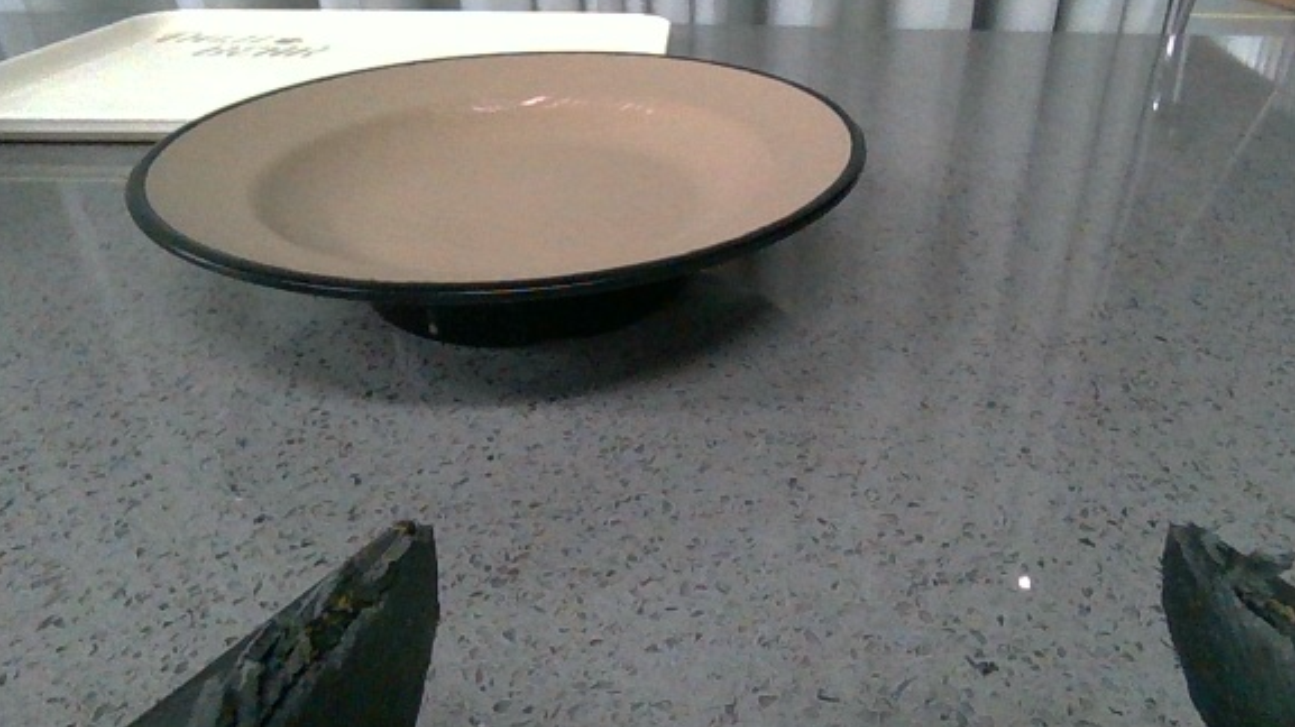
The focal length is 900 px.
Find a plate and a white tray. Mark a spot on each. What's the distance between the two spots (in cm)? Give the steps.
Plate: pixel (497, 171), depth ≈ 34.4 cm
White tray: pixel (122, 57), depth ≈ 57.7 cm
Gap across the image ≈ 32.5 cm
Depth gap = 57.7 - 34.4 = 23.3 cm
Distance = sqrt(gap across the image^2 + depth gap^2) = sqrt(32.5^2 + 23.3^2) = 40.0 cm
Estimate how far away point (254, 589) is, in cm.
18.0
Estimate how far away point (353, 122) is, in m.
0.337
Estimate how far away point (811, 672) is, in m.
0.164
